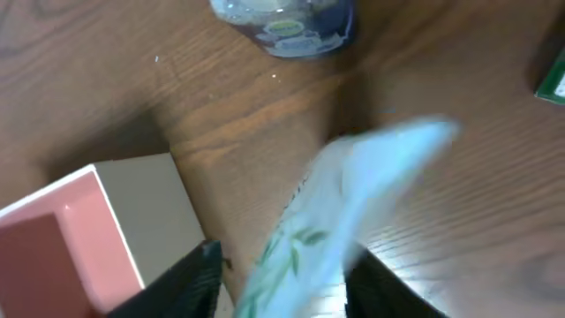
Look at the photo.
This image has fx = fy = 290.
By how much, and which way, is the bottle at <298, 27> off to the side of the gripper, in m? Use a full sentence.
The sideways correction needed to align the end effector with the bottle at <298, 27> is 0.010 m right.
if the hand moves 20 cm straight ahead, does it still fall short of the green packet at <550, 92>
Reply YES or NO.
NO
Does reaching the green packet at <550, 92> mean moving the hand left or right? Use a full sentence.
To reach the green packet at <550, 92>, the hand has to go right.
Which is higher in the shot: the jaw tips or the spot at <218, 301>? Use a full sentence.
The jaw tips are higher in the shot.
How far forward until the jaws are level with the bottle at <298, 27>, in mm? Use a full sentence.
The bottle at <298, 27> lies ahead of the gripper tips, along the gripper axis, by 112 mm.
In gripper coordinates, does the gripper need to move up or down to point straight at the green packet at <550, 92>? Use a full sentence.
For pointing at the green packet at <550, 92>, the required vertical shift in the end effector's frame is up.
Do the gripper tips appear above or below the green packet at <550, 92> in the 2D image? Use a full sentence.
In the 2D image, the gripper tips are below the green packet at <550, 92>.
